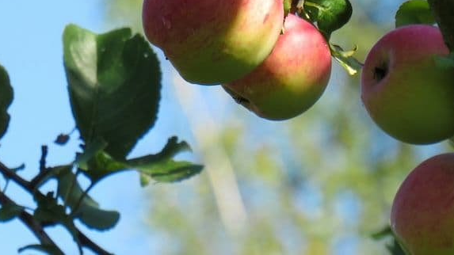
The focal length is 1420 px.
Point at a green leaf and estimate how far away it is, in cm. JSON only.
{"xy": [111, 86], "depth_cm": 78.1}
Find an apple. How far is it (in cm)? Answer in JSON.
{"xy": [212, 14], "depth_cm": 63.5}
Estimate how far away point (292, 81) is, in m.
0.685
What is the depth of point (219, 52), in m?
0.637
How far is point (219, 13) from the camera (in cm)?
63.3
